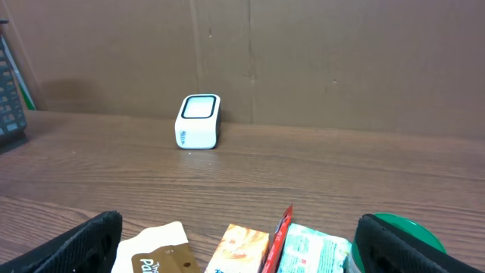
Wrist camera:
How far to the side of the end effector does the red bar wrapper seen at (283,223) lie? 2.1 inches right
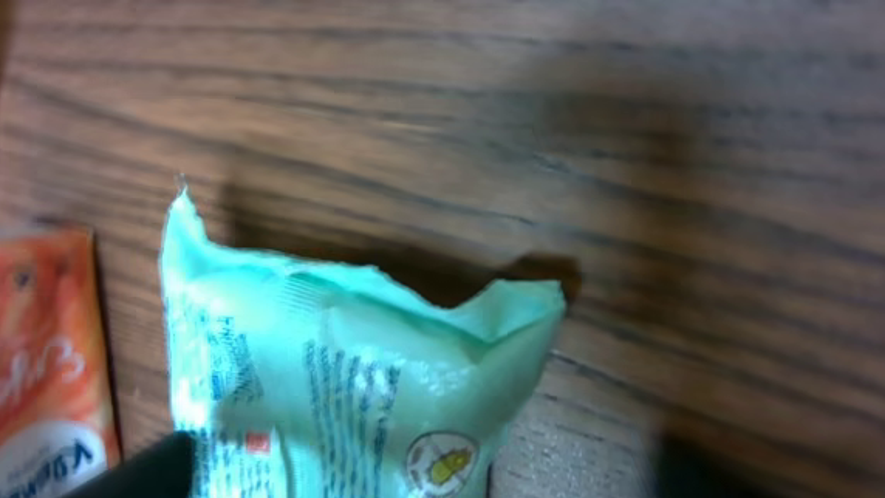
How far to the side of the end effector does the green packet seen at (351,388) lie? 0.5 inches left
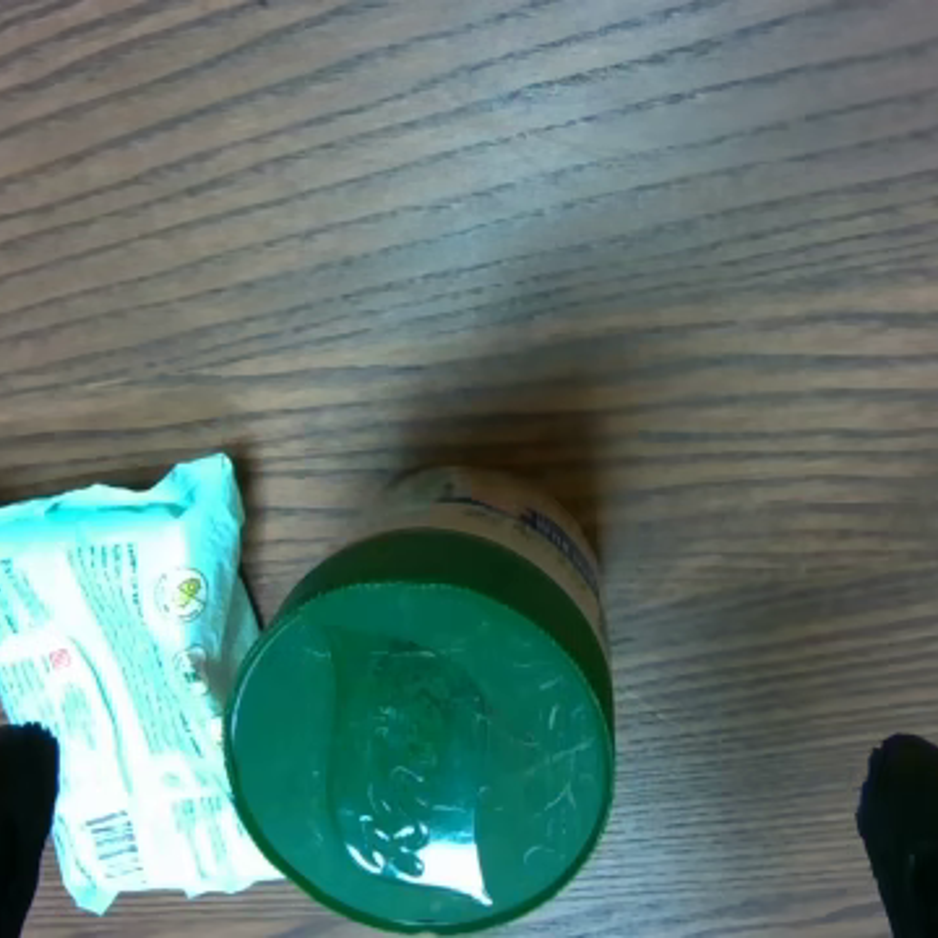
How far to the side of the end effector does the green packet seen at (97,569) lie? 3.4 inches left
